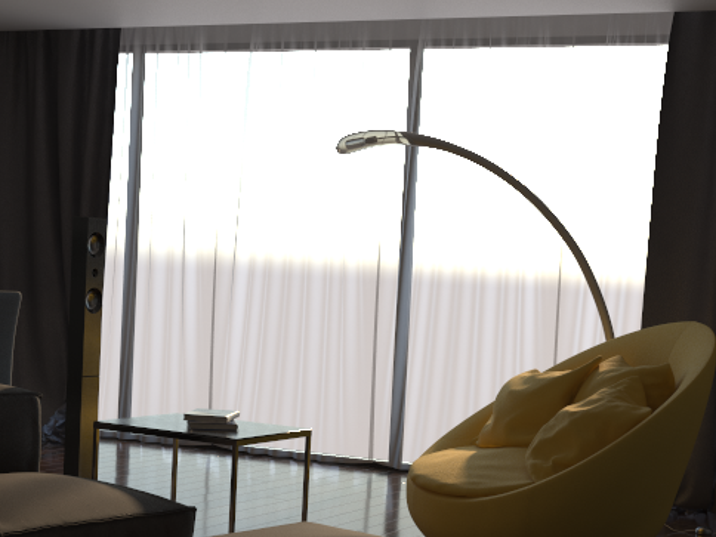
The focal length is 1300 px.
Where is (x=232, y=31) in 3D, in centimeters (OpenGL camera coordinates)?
(-75, 142, -806)

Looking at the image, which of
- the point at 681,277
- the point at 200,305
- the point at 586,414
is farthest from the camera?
the point at 200,305

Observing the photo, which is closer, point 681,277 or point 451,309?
point 681,277

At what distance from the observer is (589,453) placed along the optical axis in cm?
451

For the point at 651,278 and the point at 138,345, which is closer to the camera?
the point at 651,278

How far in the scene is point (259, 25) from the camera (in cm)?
796

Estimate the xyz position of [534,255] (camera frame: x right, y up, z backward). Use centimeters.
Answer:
(99, 7, -723)

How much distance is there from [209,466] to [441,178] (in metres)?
2.11

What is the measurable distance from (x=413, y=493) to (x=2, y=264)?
4385 mm

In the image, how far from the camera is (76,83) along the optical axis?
830cm

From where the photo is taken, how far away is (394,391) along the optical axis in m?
7.51

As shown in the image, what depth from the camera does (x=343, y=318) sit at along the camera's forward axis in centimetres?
764

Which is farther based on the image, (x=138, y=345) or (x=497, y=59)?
(x=138, y=345)

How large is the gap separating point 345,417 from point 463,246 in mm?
1239

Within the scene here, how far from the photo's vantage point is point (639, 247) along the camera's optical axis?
6.95 meters

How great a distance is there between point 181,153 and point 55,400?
1.77 m

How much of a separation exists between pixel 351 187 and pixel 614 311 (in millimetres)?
1716

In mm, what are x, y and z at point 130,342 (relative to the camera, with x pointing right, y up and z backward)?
(-1427, -471, -8295)

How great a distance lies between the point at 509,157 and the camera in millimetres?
7308

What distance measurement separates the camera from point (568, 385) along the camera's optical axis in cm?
515

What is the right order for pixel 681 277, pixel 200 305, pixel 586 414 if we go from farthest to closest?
1. pixel 200 305
2. pixel 681 277
3. pixel 586 414

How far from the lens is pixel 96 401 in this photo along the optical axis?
16.0 ft

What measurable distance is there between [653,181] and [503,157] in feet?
3.47
